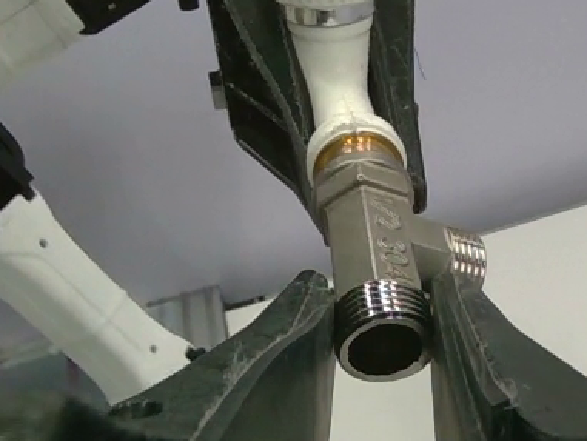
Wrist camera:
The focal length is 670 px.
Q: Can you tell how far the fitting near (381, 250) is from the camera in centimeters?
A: 14.1 cm
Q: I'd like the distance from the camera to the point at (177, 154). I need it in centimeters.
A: 79.3 cm
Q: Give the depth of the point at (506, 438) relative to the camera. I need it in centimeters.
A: 5.9 cm
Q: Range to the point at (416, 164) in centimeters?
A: 21.7 cm
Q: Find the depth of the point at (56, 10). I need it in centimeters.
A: 36.4 cm
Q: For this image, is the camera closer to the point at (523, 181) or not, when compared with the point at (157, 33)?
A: no
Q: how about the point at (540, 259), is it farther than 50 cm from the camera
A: yes
